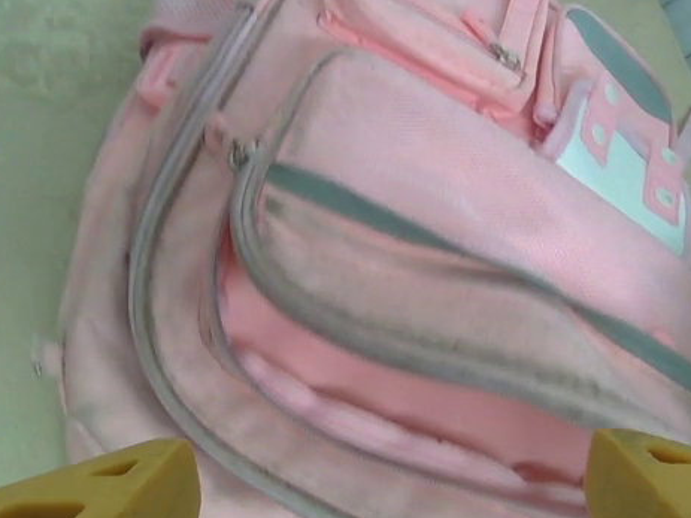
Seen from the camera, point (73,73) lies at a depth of 30 cm.
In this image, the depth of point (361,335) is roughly 18 cm.
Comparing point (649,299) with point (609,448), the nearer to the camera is point (609,448).
